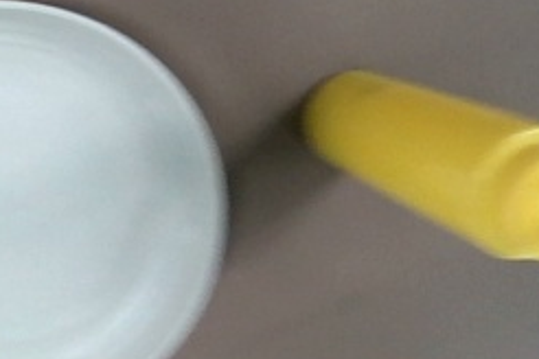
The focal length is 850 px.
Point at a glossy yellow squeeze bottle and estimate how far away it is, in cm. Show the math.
Location: (472, 169)
Edges: (471, 242), (527, 119)
Apparent span = √((527 - 471)² + (242 - 119)²) = 135 px
Real span ≈ 4.7 cm
Distance from the camera = focal length × real span / apparent span = 850 × 4.7 / 135 = 29.6 cm
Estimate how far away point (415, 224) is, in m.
0.435
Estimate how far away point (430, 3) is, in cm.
40.3
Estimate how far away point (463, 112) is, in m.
0.318
